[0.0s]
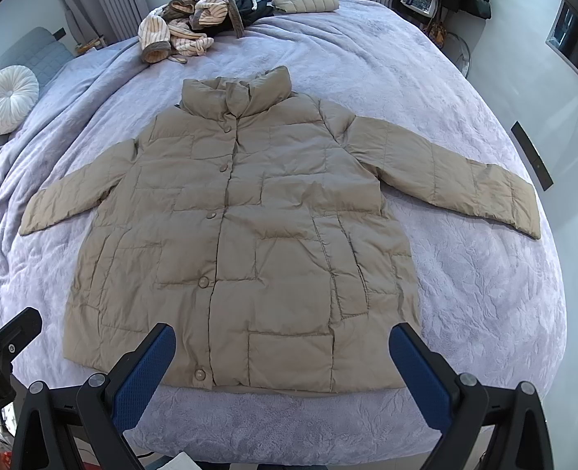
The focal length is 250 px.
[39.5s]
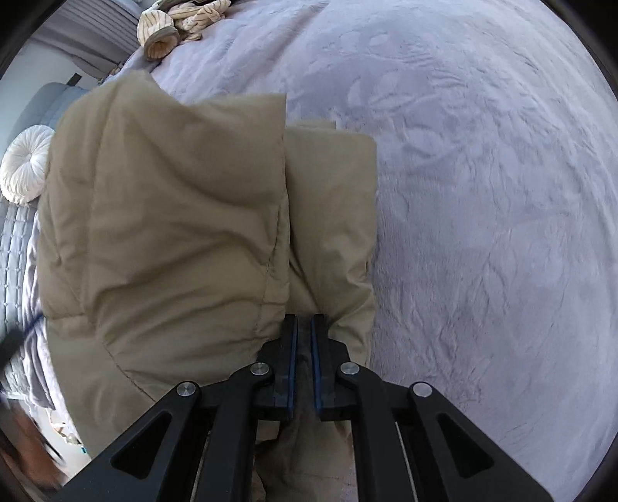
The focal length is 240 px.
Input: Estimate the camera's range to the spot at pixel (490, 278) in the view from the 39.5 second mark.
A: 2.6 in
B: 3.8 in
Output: B
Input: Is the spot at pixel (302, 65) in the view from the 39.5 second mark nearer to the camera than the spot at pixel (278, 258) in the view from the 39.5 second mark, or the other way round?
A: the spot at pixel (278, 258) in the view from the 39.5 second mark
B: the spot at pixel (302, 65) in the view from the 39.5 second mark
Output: A
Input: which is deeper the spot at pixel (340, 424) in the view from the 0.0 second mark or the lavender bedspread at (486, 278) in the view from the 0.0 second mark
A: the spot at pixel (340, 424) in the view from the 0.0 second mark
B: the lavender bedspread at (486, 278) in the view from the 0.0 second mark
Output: B
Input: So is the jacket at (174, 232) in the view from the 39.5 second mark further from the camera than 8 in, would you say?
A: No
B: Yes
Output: A
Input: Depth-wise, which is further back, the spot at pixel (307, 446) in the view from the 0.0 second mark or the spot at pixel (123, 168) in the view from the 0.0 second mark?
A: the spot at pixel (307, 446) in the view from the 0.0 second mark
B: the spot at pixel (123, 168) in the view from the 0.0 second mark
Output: B
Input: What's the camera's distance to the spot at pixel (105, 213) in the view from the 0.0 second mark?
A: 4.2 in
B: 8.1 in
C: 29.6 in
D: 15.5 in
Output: D
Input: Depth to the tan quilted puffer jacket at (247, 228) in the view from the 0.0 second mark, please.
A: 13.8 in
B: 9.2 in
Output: A
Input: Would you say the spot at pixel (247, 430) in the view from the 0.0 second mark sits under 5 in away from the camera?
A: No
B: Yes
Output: A
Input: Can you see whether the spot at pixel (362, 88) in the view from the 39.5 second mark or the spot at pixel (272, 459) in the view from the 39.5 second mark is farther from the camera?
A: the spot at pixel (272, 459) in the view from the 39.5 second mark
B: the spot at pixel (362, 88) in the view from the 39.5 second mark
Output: B
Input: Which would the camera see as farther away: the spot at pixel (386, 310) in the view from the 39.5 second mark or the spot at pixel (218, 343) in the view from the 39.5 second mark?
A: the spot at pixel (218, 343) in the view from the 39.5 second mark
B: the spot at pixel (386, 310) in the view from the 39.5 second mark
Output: B
